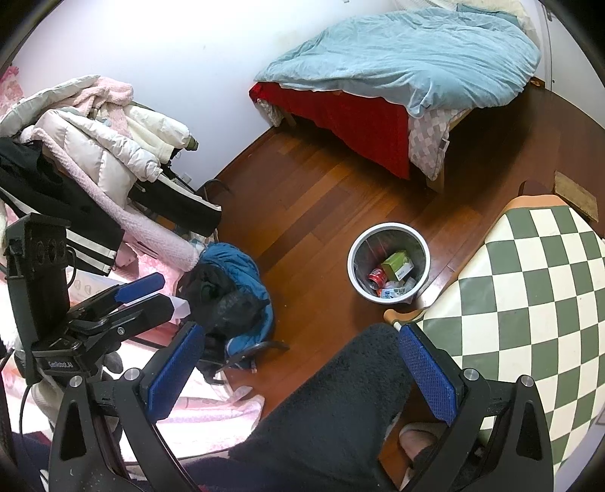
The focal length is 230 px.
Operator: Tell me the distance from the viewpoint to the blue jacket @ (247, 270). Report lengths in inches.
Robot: 41.7
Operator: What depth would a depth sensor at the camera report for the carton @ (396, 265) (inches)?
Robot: 28.6
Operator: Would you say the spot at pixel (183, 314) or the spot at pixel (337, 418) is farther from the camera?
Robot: spot at pixel (183, 314)
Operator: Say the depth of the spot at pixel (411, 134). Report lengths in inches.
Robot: 28.6
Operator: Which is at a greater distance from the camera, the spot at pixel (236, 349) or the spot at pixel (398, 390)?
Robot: spot at pixel (236, 349)
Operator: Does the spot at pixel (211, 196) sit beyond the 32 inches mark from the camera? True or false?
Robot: true
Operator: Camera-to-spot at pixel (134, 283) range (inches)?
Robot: 7.7
